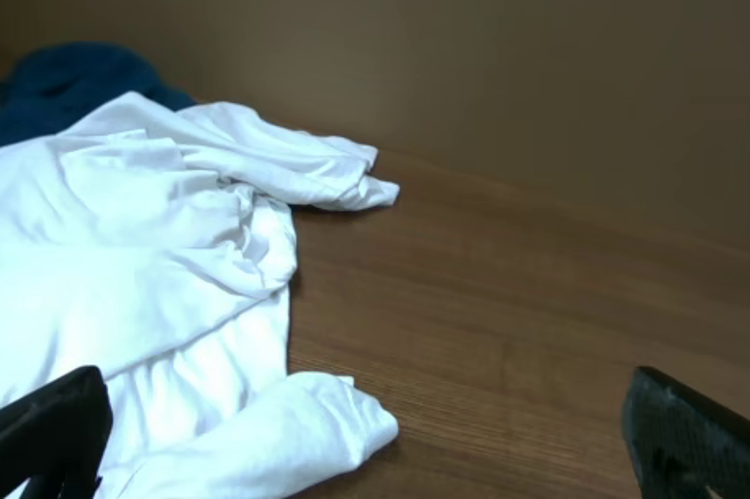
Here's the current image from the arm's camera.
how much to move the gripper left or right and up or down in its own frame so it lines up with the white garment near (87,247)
Left 6.8 inches, then down 3.7 inches
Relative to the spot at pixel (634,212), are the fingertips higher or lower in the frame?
Lower
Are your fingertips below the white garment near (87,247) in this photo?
Yes
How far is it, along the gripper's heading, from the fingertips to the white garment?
8.1 inches
